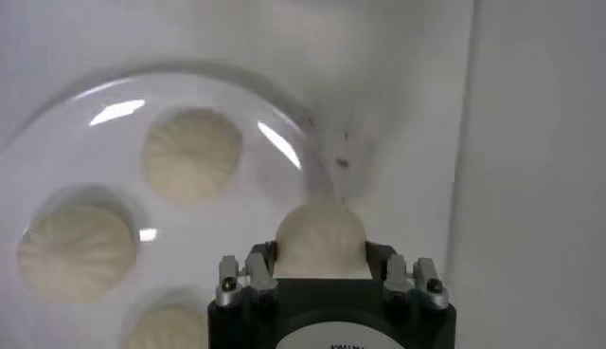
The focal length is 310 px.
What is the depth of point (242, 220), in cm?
31.7
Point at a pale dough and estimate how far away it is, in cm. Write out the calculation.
Position in the image: (77, 252)
Endpoints: (76, 206), (76, 302)
Apparent size = 302 - 206 = 96 px
Real size ≈ 7.5 cm
Distance from the camera = focal length * real size / apparent size = 310 * 7.5 / 96 = 24.2 cm
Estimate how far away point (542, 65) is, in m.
0.349
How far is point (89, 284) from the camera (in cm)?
24.0
